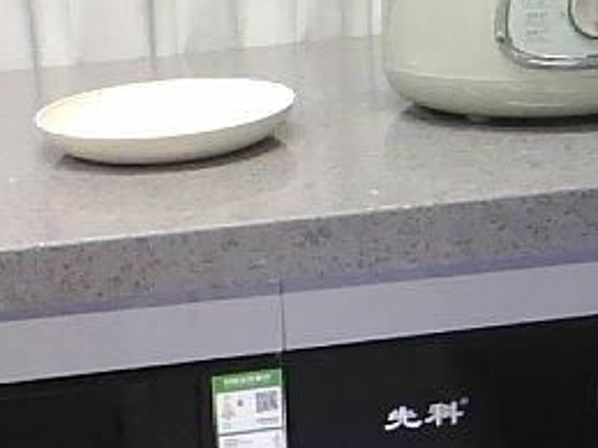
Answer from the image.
> Depth reading at pixel x=377, y=412, in mm? Number only.
729
> Which is farther out, pixel x=146, y=275 or pixel x=488, y=61?
pixel x=488, y=61
> How much distance separates the camera from pixel x=361, y=208, in mm? Number only.
677
> How far into the scene is pixel x=509, y=435, counting from the camera, in mm? Number only.
750
